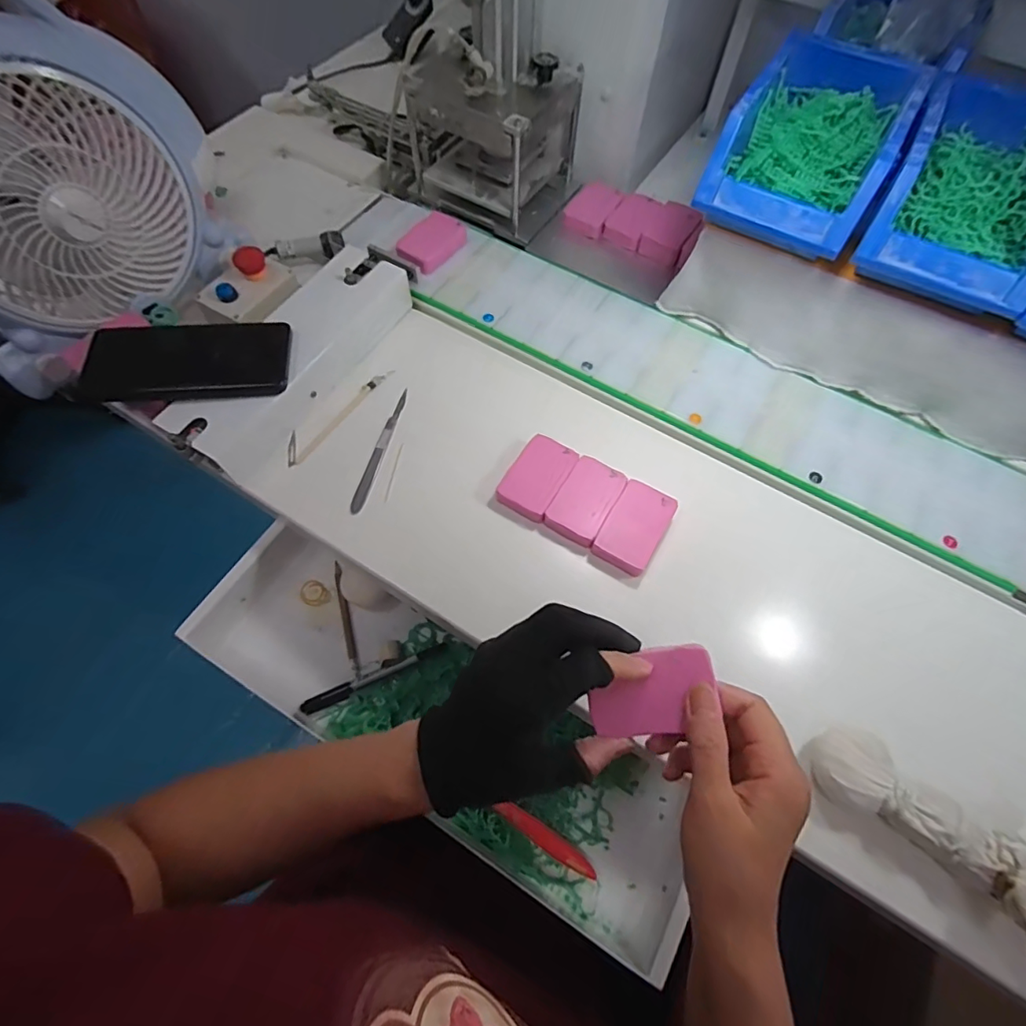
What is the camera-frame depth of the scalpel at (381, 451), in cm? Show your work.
Opposite edges: (403, 391), (353, 514)
Physical span parallel to the image plane ≈ 12.0 cm
Span in the image = sqrt((403 - 353)^2 + (514 - 391)^2) = 133 px
Focal length ≈ 520 px
Depth = focal length * physical span / span in the image = 520 * 12.0 / 133 = 46.9 cm
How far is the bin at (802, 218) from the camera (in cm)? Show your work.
Opposite edges: (857, 47), (766, 243)
Physical span parallel to the image plane ≈ 18.0 cm
Span in the image = sqrt((857 - 766)^2 + (243 - 47)^2) = 216 px
Depth = focal length * physical span / span in the image = 520 * 18.0 / 216 = 43.3 cm
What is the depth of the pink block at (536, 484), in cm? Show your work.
Opposite edges: (557, 441), (515, 512)
Physical span parallel to the image plane ≈ 7.1 cm
Span in the image = sqrt((557 - 515)^2 + (512 - 441)^2) = 82 px
Depth = focal length * physical span / span in the image = 520 * 7.1 / 82 = 45.0 cm
